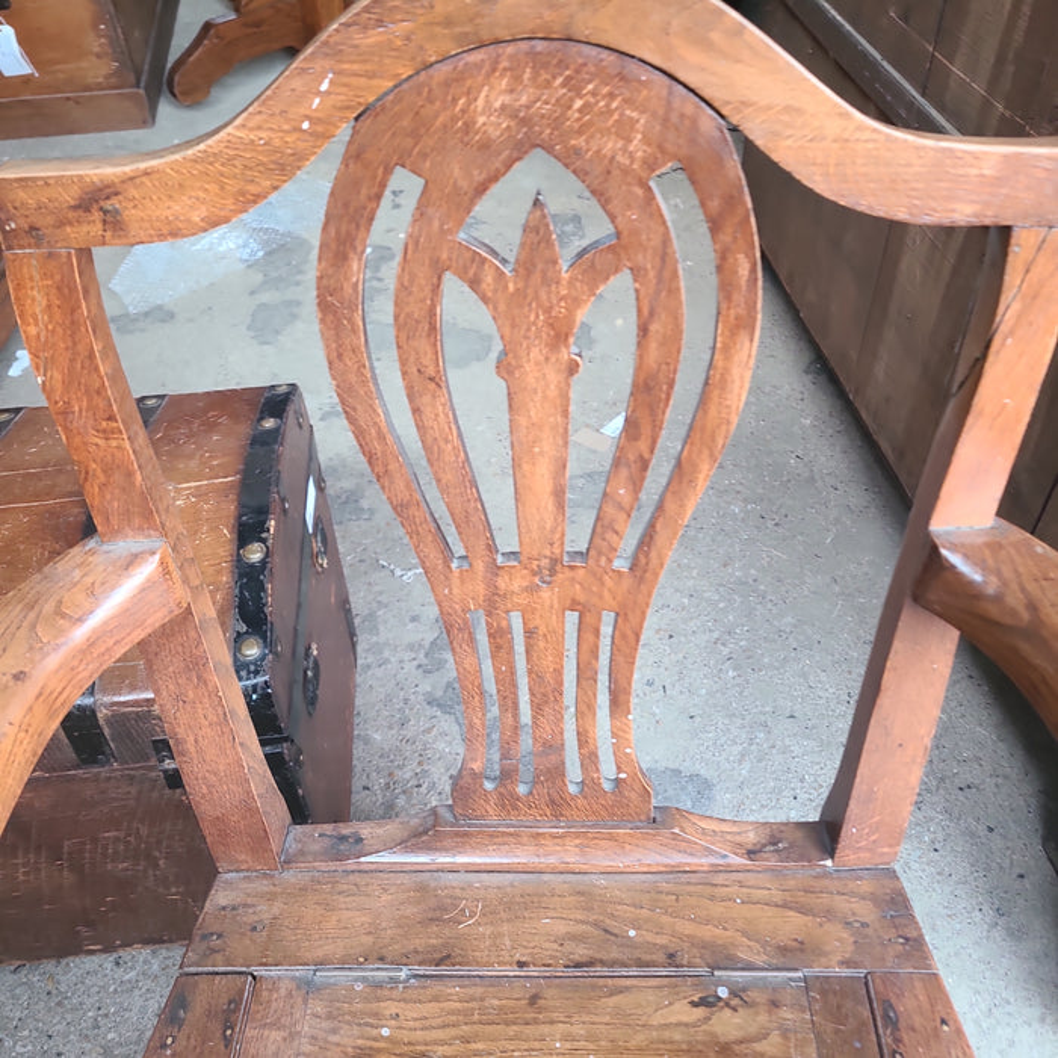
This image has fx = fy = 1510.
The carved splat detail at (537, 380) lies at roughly 82cm from the camera.
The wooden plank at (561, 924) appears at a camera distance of 94cm.
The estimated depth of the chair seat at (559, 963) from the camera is 92cm.
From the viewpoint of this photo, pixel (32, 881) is 124cm away.
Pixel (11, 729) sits 80cm from the camera.
